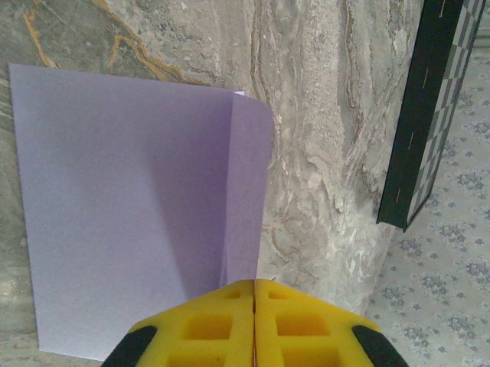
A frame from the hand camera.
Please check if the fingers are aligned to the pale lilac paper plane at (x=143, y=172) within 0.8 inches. no
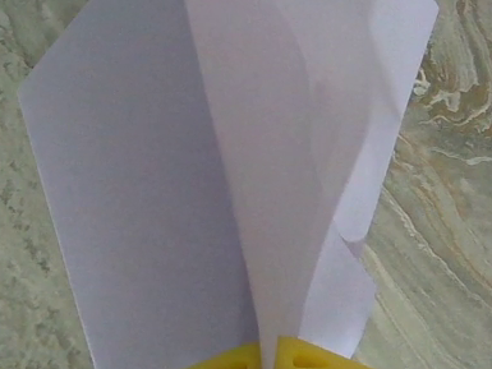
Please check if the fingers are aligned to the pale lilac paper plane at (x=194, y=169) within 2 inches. yes
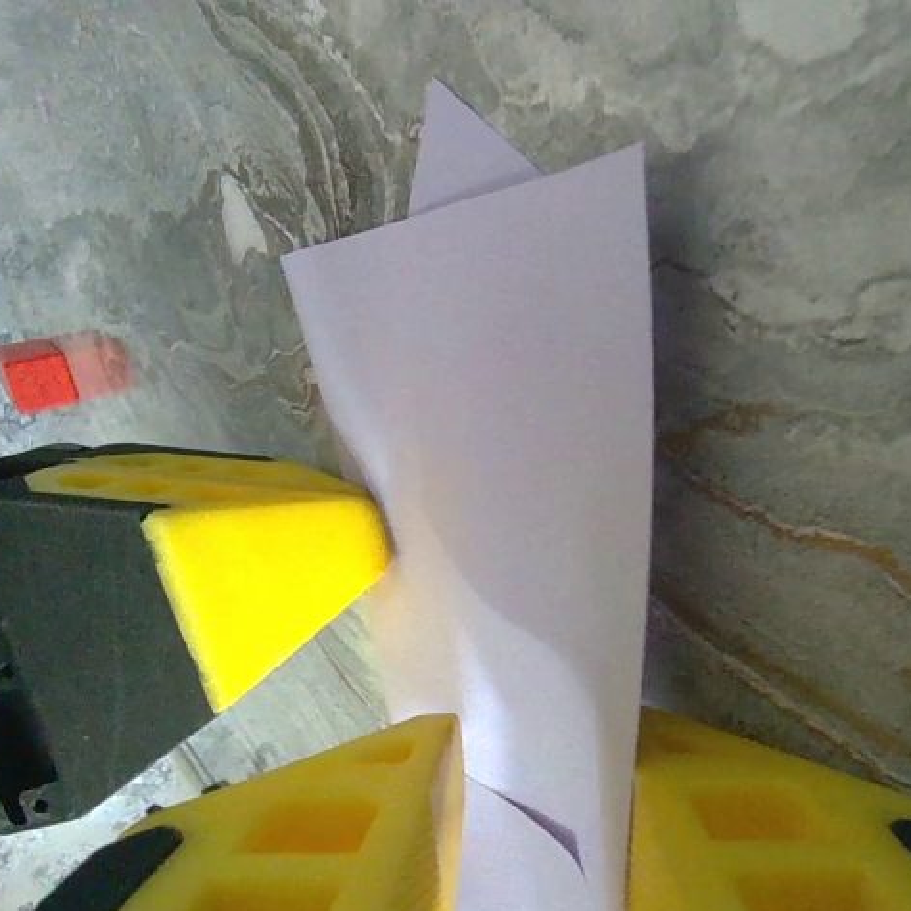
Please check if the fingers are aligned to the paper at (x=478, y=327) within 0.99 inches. no
